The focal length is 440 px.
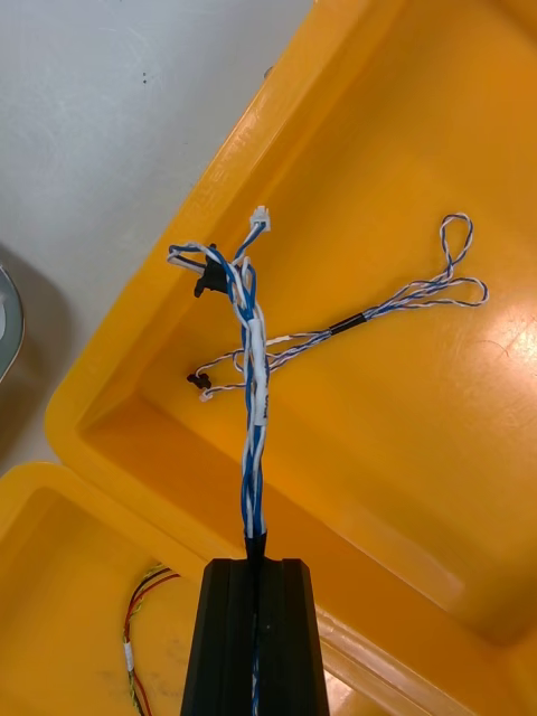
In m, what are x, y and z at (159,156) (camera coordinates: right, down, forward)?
(-0.052, -0.106, 0.231)

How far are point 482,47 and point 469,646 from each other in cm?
33.7

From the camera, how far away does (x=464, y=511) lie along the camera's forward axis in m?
0.267

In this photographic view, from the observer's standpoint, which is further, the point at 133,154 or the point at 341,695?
the point at 341,695

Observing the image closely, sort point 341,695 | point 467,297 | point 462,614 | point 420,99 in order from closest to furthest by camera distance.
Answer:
point 420,99 < point 467,297 < point 462,614 < point 341,695

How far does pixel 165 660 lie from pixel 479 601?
0.719 feet

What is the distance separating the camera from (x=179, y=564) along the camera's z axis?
0.704 ft

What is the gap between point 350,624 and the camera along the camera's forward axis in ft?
0.720

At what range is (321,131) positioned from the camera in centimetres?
22.0

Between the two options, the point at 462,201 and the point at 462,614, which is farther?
the point at 462,614

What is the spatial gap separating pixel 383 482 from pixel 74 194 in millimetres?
242

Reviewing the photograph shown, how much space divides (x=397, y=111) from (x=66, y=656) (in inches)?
16.13

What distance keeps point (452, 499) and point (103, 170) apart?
275 millimetres

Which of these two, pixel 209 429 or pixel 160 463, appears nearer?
pixel 160 463

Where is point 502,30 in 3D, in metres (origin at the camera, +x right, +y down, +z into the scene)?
(0.114, -0.153, 0.205)

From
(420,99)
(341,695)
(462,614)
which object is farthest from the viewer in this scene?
(341,695)

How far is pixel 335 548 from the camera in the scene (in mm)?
265

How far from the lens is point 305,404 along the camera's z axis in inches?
10.11

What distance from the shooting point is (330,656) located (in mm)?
223

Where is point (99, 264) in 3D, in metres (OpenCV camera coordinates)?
(-0.090, -0.052, 0.248)

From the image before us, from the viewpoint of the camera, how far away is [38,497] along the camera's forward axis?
8.52 inches

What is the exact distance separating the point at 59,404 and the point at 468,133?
9.21 inches

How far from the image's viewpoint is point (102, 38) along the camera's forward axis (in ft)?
0.718
